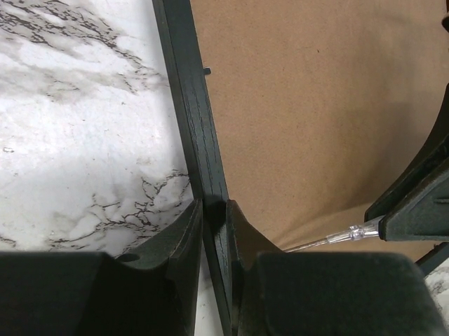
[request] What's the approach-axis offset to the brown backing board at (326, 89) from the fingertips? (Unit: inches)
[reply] about 3.7 in
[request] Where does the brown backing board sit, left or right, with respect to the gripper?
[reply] right
